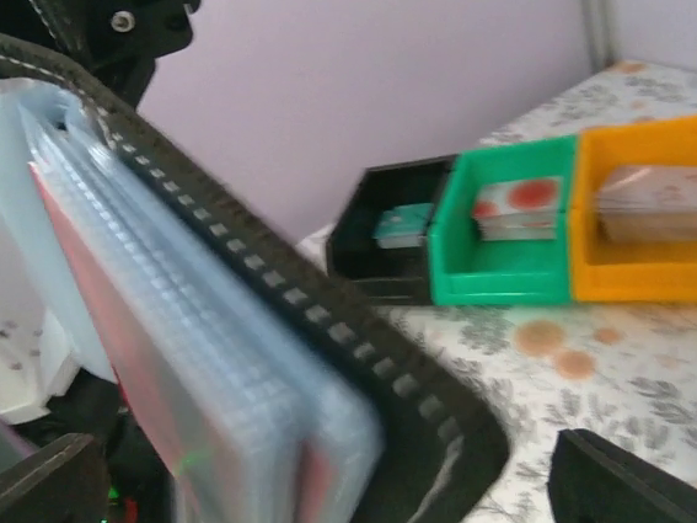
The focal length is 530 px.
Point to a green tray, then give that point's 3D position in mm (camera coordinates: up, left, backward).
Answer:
(505, 283), at (-20, -138, -473)

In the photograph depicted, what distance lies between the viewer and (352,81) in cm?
70.4

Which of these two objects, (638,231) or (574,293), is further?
(638,231)

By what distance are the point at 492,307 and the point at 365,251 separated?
168 millimetres

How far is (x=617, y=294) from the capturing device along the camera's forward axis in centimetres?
42.9

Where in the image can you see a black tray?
[376,268]

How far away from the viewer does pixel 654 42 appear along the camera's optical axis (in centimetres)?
71.4

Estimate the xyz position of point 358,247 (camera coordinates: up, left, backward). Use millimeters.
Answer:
(15, -10, -605)

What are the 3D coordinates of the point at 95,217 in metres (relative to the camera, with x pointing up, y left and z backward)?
(0.005, 0.029, -0.060)

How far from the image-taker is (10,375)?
387 mm

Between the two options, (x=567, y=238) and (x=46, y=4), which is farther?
(x=567, y=238)

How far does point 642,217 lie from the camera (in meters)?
0.479

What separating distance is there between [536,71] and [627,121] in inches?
6.98

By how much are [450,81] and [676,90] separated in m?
0.274

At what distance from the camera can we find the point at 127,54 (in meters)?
0.157

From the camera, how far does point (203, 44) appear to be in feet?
2.048

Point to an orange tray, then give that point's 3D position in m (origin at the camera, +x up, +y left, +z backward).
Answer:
[659,287], at (-0.020, -0.238, -0.415)

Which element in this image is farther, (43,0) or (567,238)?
(567,238)

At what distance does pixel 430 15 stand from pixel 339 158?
0.217 metres

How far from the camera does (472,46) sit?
2.406 feet
